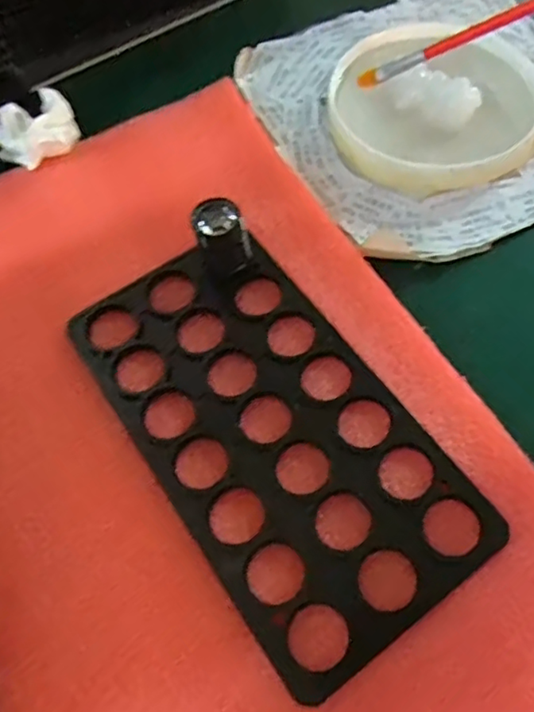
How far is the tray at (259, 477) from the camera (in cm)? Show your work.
Edge pixels: (121, 290), (411, 626)
Real size ≈ 19.0 cm
Size in the image = sqrt((411 - 121)^2 + (626 - 290)^2) = 444 px
Focal length ≈ 590 px
Depth = focal length * real size / size in the image = 590 * 19.0 / 444 = 25.2 cm
